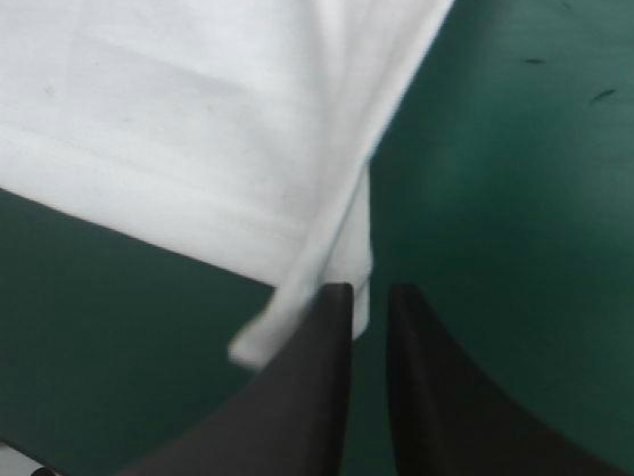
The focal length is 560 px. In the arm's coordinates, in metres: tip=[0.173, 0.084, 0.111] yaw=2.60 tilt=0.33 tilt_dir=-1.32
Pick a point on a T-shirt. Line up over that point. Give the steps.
T-shirt: pixel (203, 83)
Spot straight below the gripper: (396, 278)
Offset right in the picture ≈ -0.057 m
Offset up in the picture ≈ 0.052 m
Picture right, in the arm's axes = (cos(yaw), sin(yaw)) = (cos(2.60), sin(2.60)) = (-0.857, 0.516)
Picture up, in the arm's axes = (-sin(yaw), cos(yaw)) = (-0.516, -0.857)
Move = offset right × picture right + offset up × picture up = -0.057 × (-0.857, 0.516) + 0.052 × (-0.516, -0.857) = (0.022, -0.074) m
New position = tip + move = (0.173, 0.084) + (0.022, -0.074) = (0.195, 0.010) m
Length of the move = √(0.022² + (-0.074)²) = 0.077 m
Lined up before moving (within 0.02 m)? 0.077 ≥ 0.02, so no
